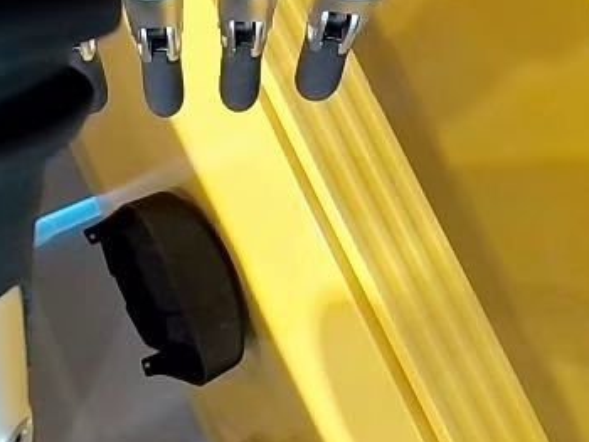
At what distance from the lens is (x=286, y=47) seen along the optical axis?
0.23 metres

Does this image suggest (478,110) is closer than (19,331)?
No

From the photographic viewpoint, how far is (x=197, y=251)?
353 mm

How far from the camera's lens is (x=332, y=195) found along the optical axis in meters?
0.23

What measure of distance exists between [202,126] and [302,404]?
0.645 feet

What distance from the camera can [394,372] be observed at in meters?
0.25

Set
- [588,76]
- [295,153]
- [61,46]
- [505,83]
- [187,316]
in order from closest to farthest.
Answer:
[61,46]
[295,153]
[187,316]
[588,76]
[505,83]

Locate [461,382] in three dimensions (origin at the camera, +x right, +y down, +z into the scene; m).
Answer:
(0.070, 0.069, 0.251)

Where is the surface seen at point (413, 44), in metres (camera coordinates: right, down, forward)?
(0.124, -0.189, 0.580)

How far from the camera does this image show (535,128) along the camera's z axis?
51.5 cm

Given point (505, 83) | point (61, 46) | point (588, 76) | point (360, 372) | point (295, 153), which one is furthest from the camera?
point (505, 83)

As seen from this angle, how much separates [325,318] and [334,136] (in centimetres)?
9.8

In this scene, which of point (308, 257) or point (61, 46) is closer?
point (61, 46)

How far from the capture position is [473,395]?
0.830 ft

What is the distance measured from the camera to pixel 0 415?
2.89 inches

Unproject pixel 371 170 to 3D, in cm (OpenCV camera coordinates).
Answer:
(3.3, -2.3, 24.1)

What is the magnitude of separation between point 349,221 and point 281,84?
2.59 inches

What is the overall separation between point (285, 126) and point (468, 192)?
413mm

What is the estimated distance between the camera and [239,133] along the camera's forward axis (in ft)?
0.90

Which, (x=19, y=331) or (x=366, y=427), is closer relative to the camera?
(x=19, y=331)

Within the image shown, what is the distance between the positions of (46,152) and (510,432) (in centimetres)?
25.6

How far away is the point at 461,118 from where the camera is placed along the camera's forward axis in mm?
571

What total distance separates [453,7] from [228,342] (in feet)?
1.25
